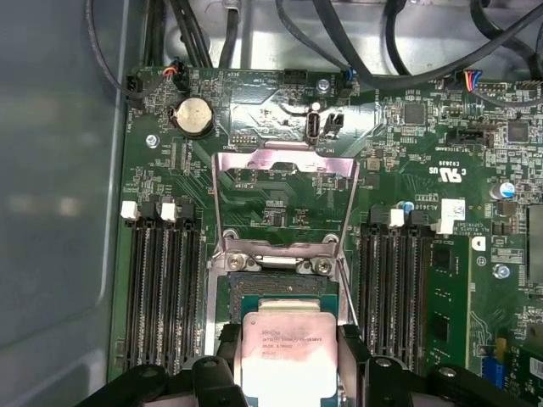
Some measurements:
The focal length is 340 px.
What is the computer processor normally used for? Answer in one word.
Computing
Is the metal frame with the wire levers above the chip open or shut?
The metal frame is open.
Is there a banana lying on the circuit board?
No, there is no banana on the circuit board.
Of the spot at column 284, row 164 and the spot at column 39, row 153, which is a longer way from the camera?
The spot at column 284, row 164 sits farther back.
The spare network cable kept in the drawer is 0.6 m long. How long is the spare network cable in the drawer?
The spare network cable is 0.6 m long.
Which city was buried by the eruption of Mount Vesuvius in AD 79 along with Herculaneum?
Pompeii was buried by the eruption along with Herculaneum.
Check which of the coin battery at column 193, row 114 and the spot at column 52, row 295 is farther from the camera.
The coin battery at column 193, row 114 is farther.
